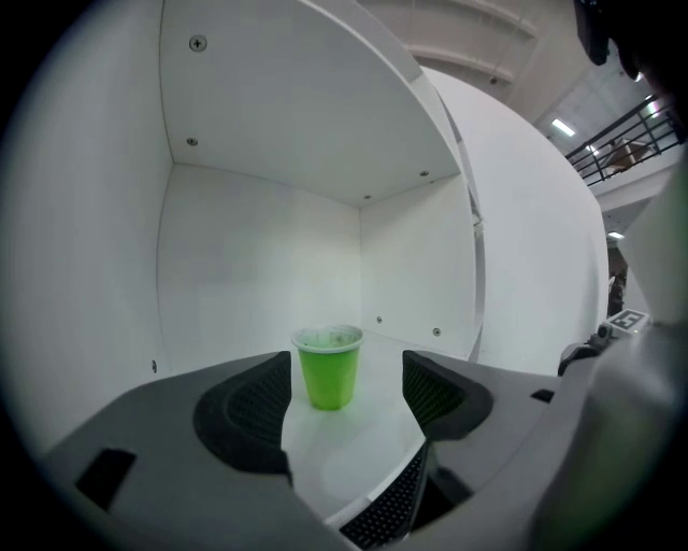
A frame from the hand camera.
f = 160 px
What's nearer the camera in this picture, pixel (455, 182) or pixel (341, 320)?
pixel (455, 182)
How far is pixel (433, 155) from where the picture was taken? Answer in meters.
0.183 metres
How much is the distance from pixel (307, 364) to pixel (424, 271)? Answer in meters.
0.243 metres
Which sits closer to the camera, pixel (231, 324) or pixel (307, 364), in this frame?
pixel (307, 364)
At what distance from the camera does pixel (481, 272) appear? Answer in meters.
0.408 metres
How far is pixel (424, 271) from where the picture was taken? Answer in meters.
0.276 metres
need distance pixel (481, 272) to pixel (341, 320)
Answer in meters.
0.436 metres
